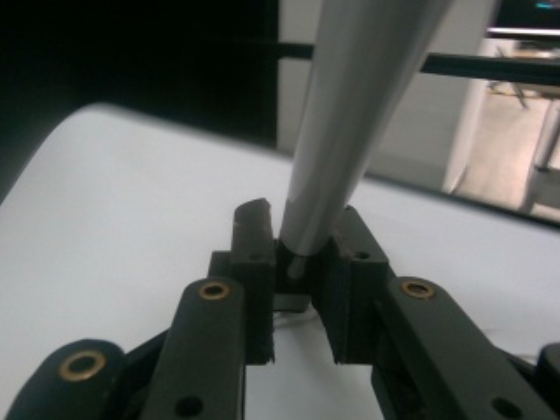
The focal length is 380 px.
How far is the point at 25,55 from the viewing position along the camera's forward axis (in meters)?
0.77

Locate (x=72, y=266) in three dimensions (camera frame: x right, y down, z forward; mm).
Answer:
(-89, 24, 158)

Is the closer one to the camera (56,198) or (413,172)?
(56,198)

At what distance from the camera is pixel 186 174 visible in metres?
0.15

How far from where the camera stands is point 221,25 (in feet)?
4.10

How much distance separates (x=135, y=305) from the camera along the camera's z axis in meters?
0.14

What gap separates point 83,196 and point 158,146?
44 millimetres

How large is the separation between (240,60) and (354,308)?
55.69 inches

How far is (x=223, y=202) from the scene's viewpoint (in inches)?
5.61

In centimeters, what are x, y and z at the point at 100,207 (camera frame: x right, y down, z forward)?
(-8.1, -0.1, 16.6)

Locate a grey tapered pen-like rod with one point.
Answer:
[352,105]

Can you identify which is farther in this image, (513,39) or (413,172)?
(413,172)

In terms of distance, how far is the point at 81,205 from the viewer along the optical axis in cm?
17.1

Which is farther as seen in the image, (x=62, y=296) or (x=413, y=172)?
(x=413, y=172)

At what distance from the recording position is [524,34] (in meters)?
1.22

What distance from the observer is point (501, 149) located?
2.43 meters

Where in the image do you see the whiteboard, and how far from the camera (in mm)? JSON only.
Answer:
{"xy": [90, 237], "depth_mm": 162}

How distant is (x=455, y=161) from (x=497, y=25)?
0.49 meters

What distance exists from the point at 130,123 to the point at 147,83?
0.99m
